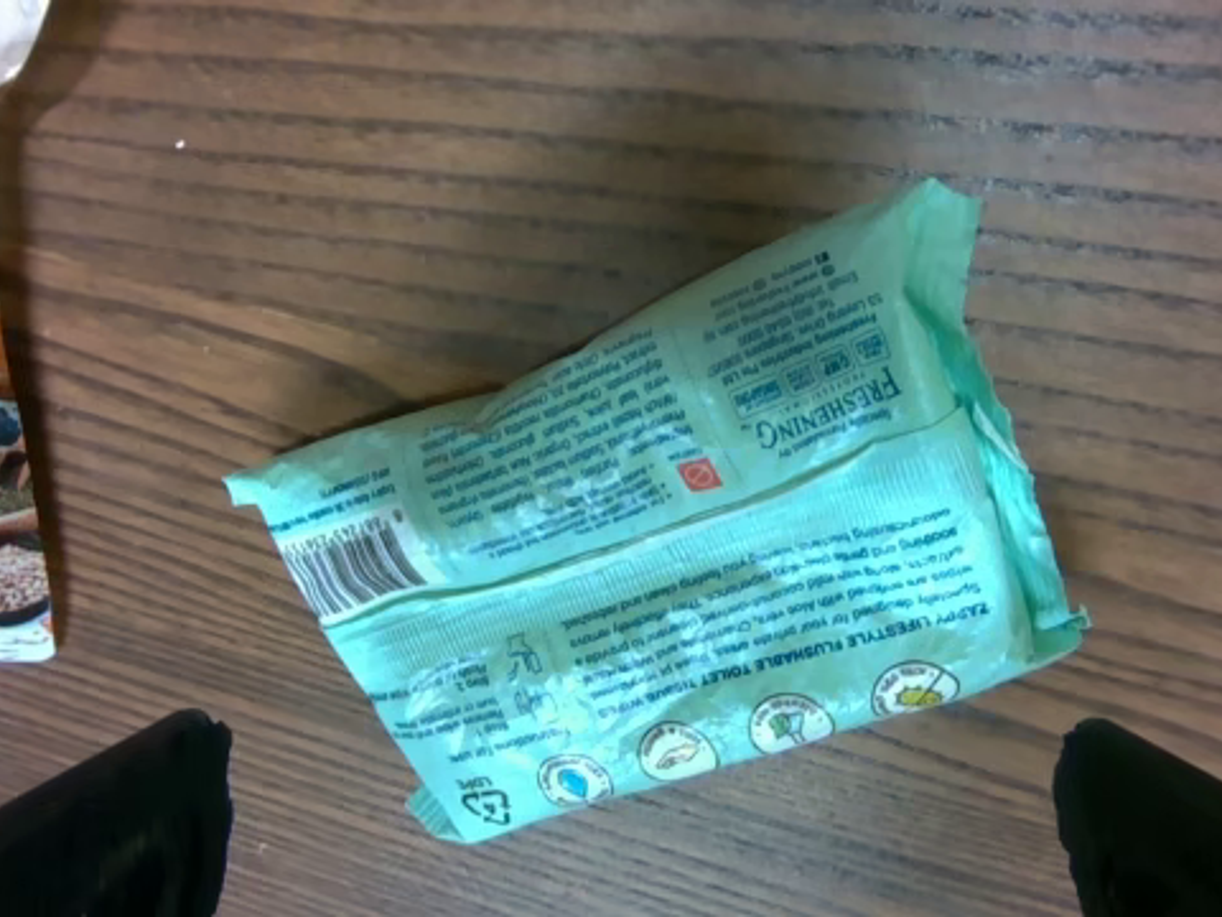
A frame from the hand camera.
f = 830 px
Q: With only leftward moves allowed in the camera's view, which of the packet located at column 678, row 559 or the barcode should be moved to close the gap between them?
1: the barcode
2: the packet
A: 2
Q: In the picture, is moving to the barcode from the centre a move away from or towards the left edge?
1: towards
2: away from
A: 1
